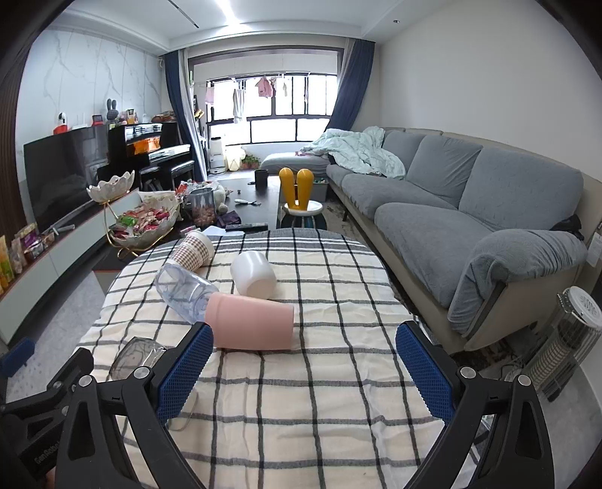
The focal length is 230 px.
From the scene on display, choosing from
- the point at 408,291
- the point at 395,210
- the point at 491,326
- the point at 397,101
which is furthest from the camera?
the point at 397,101

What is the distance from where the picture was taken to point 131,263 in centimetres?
45.8

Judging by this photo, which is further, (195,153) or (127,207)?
(195,153)

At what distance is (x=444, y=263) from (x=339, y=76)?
3.474 metres

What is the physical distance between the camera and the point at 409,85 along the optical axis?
1.948 metres

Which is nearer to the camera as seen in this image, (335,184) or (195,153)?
(335,184)

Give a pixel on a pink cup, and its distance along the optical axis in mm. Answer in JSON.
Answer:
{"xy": [250, 321], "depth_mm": 260}

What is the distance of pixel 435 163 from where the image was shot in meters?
1.422

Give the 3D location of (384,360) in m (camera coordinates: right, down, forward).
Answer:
(0.105, 0.133, 0.272)

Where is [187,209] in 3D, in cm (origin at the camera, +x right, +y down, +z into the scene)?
(-49.5, -20.9, 88.0)

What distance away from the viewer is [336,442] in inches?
7.11

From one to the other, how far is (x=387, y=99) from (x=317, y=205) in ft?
7.869

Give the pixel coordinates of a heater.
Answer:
[564, 346]

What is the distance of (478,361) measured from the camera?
0.697 m

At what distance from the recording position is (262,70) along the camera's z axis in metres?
3.013

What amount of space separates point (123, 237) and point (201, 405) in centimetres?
64.5

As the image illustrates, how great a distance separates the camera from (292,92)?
12.214 ft

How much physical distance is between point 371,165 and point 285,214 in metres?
0.986

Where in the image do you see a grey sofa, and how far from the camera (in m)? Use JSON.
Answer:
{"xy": [470, 210], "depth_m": 1.078}

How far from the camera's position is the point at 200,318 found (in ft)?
0.981
